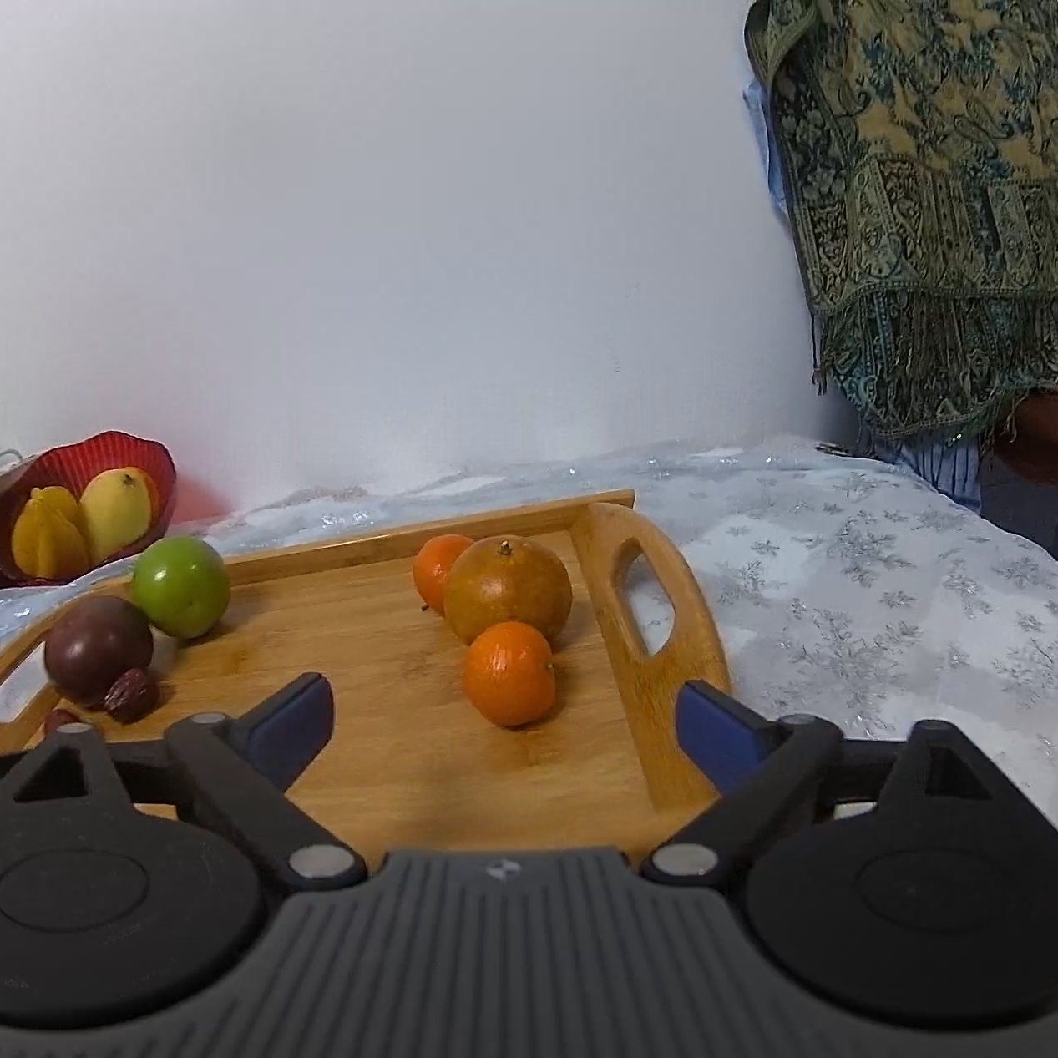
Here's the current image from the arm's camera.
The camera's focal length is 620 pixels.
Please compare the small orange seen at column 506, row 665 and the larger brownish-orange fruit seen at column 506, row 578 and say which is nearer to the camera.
small orange
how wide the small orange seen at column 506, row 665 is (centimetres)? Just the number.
3.2
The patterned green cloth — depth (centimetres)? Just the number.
47.4
